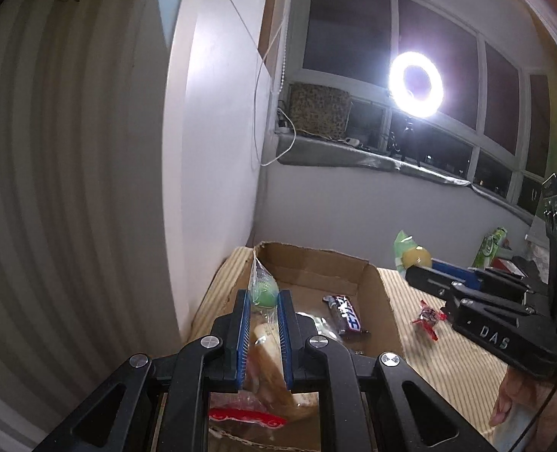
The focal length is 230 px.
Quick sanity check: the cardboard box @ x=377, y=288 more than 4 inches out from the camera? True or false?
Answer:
True
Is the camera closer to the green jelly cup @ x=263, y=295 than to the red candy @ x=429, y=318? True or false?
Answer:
True
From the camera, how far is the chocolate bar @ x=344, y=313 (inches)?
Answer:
10.0
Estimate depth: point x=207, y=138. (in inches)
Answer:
8.7
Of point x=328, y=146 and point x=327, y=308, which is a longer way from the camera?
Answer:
point x=328, y=146
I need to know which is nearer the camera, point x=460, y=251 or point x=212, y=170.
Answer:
point x=212, y=170
